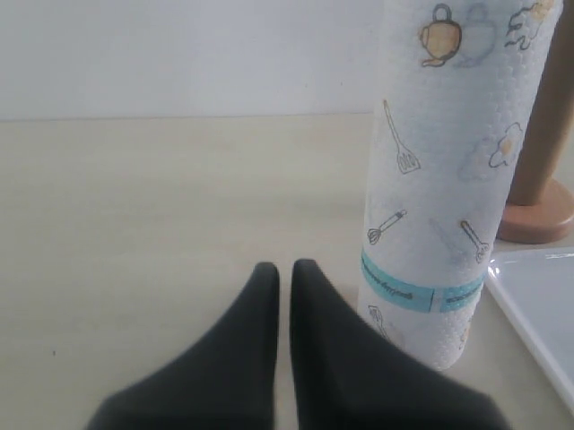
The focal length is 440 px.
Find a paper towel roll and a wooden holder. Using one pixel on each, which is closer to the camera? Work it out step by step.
Paper towel roll: pixel (463, 62), depth: about 19.2 cm
Wooden holder: pixel (539, 212), depth: about 42.4 cm
Compare the depths: 19.2 < 42.4
Answer: paper towel roll
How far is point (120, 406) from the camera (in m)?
0.05
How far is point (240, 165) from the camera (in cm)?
54.5
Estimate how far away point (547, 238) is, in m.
0.41
